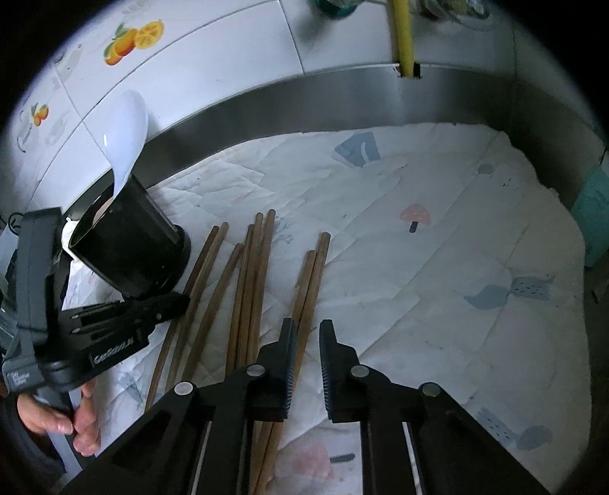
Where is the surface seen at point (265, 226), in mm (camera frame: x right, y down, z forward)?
(-39, -34, 227)

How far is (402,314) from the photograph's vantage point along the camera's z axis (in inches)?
5.78

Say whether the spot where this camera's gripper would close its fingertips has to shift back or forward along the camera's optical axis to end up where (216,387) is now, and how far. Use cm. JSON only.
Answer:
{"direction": "back", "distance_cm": 6.6}

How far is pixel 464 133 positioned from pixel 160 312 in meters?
0.365

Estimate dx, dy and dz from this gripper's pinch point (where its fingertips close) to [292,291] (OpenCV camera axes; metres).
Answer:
(-0.010, -0.013, 0.052)

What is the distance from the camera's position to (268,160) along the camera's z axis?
0.834ft

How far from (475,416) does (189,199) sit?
38.4 centimetres

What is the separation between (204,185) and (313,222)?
16.9 cm

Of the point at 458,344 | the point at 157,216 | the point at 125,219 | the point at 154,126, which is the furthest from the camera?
the point at 154,126

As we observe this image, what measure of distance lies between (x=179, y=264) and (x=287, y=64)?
0.260m

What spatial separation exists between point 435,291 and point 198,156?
12.04 inches

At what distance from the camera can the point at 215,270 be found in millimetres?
216

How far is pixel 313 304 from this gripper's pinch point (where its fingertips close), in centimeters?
3.8

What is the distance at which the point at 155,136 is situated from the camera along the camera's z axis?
0.233m

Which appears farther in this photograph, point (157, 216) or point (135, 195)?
point (157, 216)

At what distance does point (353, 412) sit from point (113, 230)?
214 mm

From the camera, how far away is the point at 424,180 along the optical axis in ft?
0.674

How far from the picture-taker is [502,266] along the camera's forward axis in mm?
136

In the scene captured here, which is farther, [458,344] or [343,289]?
[343,289]

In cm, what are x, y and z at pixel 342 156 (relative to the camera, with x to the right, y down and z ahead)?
(4.1, -11.5, 23.8)

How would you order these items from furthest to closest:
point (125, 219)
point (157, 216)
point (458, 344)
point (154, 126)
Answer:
point (154, 126) → point (157, 216) → point (125, 219) → point (458, 344)

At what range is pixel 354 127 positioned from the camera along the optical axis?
9.64 inches

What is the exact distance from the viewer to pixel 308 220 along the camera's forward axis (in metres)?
0.220

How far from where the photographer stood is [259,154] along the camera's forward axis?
0.834ft

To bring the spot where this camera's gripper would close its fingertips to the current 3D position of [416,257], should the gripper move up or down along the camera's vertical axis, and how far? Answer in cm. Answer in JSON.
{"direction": "up", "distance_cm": 3.9}

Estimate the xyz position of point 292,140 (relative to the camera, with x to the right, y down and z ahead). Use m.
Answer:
(-0.015, -0.140, 0.246)

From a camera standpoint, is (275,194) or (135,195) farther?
(275,194)
